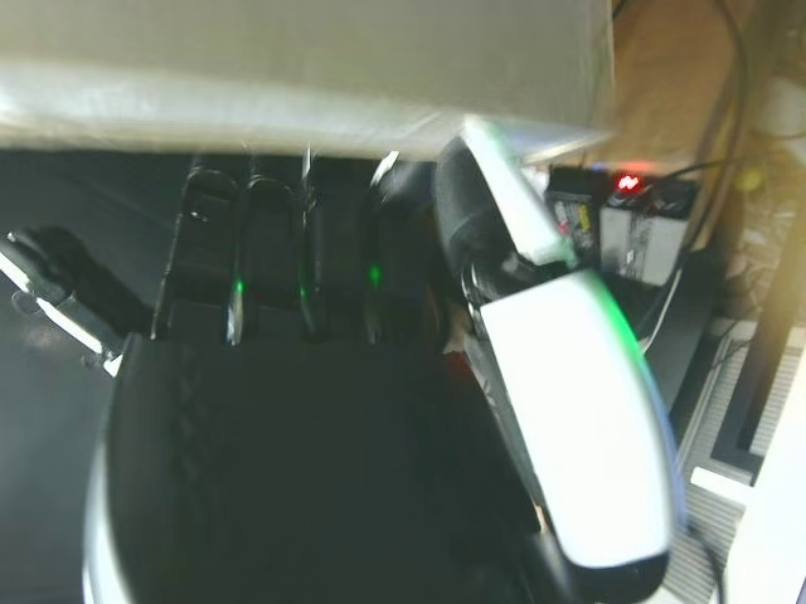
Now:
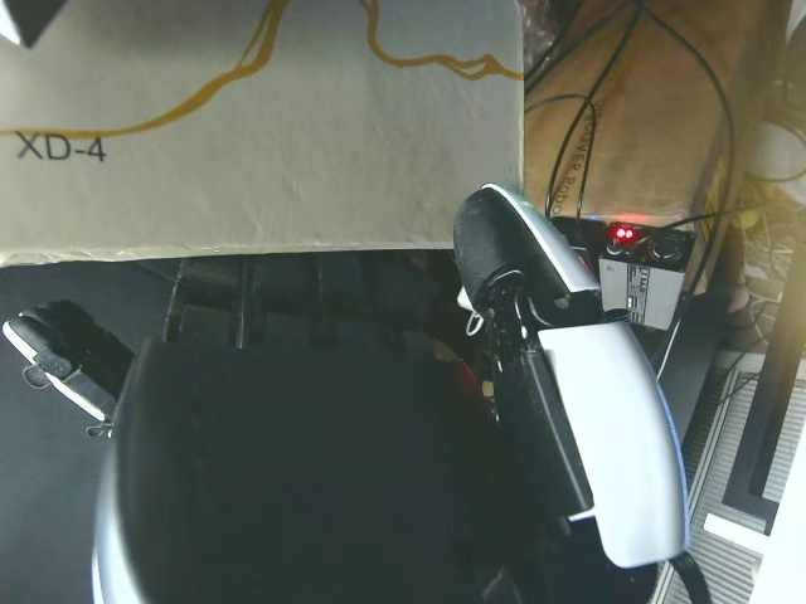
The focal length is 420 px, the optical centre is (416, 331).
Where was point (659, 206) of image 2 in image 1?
[665, 154]
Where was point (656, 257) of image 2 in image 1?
[659, 207]
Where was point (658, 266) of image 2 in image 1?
[660, 215]
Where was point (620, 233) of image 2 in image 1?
[624, 182]
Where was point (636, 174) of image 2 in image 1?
[644, 120]
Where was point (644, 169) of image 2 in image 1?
[652, 115]
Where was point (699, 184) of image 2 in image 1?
[707, 131]
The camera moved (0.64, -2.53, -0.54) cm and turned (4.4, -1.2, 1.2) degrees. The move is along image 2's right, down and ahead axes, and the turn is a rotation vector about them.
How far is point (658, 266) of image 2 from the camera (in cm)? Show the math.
Same point in image 1: (660, 215)
Lens distortion: small
With the camera's turn undone = (660, 215) rotated by (-4.4, 1.2, -1.2) degrees = (665, 243)
Parallax in y = 243 - 266 = -23 px
Pixels from centre = 243 - 331 = -88 px
Depth = (focal length * move down - pixels from centre * move ahead) / parallax = (420 * (-2.53) - (-88) * (-0.54)) / (-23) = (-1062.6 - 47.52) / (-23) = -1110.12 / (-23) = 48.3 cm
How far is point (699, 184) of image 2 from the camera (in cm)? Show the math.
Same point in image 1: (707, 131)
Lens distortion: too large to triangulate
Depth by eye: about 46.9 cm
